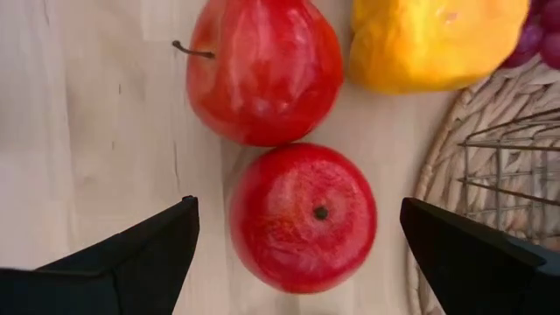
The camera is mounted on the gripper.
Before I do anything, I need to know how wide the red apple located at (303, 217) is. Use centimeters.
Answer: 7
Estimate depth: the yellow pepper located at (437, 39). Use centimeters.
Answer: 13
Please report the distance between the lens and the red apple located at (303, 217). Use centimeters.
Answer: 12
